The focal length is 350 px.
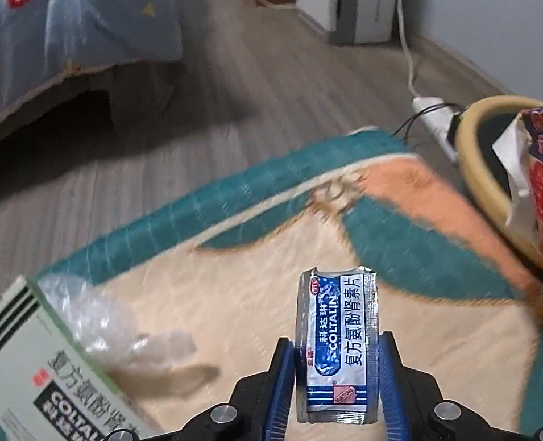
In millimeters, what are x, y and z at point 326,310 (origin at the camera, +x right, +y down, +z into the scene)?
(19, 31, 118)

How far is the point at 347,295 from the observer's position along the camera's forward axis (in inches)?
4.69

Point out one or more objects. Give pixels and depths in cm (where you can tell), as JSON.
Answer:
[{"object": "power strip", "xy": [428, 109], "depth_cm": 67.7}, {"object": "clear plastic bag", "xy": [109, 323]}, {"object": "patterned mat", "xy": [451, 316], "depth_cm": 18.7}, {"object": "green-and-white COLTALIN box", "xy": [35, 385]}, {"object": "bed", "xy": [24, 33]}, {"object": "blue-and-silver COLTALIN sachet", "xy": [340, 305], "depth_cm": 11.7}]

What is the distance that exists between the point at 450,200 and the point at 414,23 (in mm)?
1038

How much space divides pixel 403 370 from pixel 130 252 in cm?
20.9

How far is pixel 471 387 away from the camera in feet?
0.518

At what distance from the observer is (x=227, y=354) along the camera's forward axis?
0.649ft

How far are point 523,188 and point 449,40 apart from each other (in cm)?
97.8

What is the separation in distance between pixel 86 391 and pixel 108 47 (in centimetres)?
69.1

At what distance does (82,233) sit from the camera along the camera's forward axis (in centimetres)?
60.8

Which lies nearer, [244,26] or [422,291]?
[422,291]

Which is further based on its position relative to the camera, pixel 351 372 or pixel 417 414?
pixel 351 372

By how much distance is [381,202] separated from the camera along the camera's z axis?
0.245 meters

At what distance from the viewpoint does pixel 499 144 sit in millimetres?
143

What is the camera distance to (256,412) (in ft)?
0.252

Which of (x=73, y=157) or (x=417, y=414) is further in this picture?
(x=73, y=157)

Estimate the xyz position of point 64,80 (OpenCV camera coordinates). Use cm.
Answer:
(-48.3, -32.3, 65.1)

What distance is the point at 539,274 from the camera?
19.7 cm
